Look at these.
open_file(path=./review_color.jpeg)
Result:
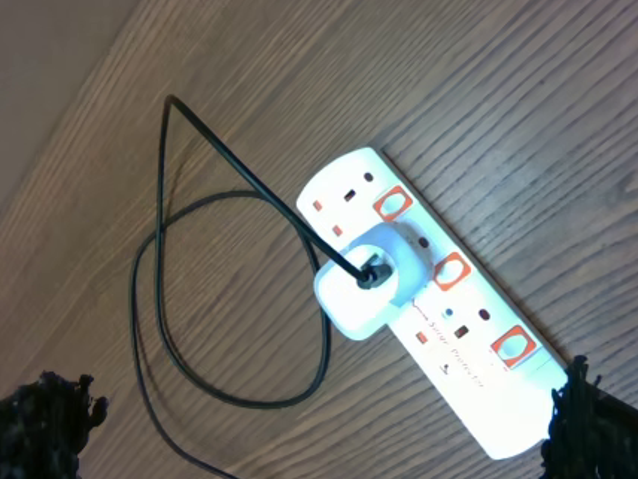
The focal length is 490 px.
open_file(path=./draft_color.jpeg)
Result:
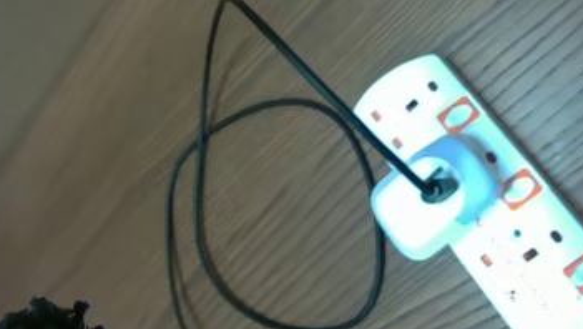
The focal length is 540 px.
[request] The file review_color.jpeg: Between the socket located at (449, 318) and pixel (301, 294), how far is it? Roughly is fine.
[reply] 12 centimetres
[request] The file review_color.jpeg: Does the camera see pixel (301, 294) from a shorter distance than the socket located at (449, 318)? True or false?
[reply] False
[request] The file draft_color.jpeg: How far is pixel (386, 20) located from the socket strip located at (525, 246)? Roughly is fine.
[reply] 17 centimetres
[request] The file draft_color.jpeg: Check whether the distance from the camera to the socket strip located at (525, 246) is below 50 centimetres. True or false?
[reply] True
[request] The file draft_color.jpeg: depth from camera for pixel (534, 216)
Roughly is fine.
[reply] 29 centimetres
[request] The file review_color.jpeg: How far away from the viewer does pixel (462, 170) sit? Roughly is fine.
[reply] 31 centimetres
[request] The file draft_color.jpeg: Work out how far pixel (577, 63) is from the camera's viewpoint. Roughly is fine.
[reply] 29 centimetres
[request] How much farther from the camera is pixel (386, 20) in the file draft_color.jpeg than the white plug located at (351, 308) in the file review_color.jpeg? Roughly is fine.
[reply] 8 centimetres
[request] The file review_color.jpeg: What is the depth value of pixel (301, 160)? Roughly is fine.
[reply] 36 centimetres
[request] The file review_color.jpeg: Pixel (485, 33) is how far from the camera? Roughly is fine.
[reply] 30 centimetres
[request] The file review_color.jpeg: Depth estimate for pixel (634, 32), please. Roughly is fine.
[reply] 26 centimetres
